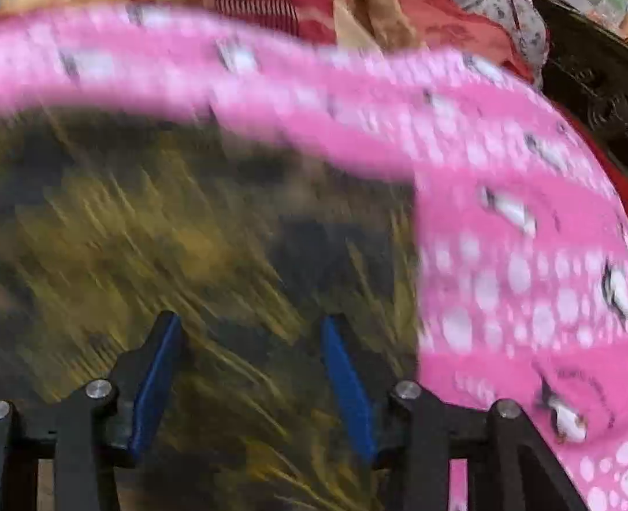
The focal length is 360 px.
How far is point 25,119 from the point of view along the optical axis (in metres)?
0.14

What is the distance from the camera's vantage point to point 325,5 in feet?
1.67

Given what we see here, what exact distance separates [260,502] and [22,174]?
0.18 m

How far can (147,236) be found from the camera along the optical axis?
0.433ft

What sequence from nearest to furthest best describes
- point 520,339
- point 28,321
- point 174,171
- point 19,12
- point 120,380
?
point 120,380
point 28,321
point 174,171
point 520,339
point 19,12

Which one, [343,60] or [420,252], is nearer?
[420,252]

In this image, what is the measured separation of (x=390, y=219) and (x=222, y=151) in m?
0.09

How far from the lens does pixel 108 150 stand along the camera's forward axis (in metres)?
0.14

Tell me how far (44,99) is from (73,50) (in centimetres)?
8.3

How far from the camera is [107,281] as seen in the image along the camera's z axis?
0.12 metres

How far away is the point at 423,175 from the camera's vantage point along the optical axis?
0.674ft

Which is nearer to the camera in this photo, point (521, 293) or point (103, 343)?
point (103, 343)

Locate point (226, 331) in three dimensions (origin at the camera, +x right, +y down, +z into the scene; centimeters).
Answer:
(-3.1, 2.8, 12.6)

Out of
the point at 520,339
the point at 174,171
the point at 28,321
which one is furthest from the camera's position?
the point at 520,339

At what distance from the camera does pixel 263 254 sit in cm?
14.0

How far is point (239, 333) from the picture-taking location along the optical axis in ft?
0.42

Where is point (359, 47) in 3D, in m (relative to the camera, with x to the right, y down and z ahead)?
(0.091, -0.352, 0.535)

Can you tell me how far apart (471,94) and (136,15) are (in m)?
0.36

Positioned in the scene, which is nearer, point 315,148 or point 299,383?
point 299,383

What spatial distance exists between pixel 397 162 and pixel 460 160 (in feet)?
0.24

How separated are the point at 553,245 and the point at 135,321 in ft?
0.80

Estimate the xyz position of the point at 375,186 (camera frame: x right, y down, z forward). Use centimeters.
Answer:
(3.2, -3.5, 18.0)

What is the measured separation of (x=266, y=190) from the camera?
0.15m
